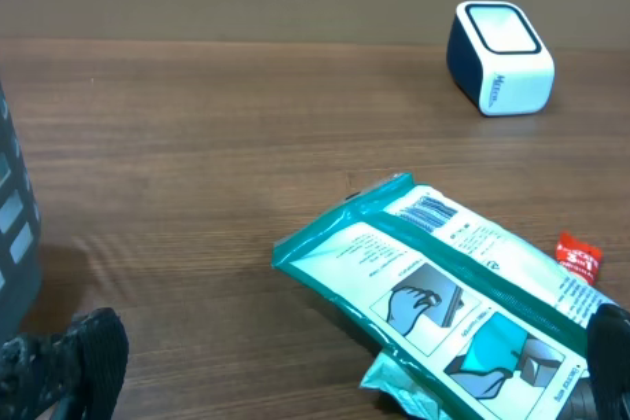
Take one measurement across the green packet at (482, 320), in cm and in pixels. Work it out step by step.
Actual size ≈ 16.9 cm
Opposite edges: (344, 203), (570, 395)
Size in pixels = √((570 - 344)² + (395 - 203)²) = 297 px
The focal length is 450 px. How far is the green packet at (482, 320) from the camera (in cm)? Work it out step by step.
Depth = focal length × actual size / size in pixels = 450 × 16.9 / 297 = 25.6 cm
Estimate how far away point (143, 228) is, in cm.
32.1
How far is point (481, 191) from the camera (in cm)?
38.9
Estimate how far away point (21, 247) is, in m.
0.234
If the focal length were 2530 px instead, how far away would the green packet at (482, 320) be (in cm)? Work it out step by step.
Depth = focal length × actual size / size in pixels = 2530 × 16.9 / 297 = 144.0 cm
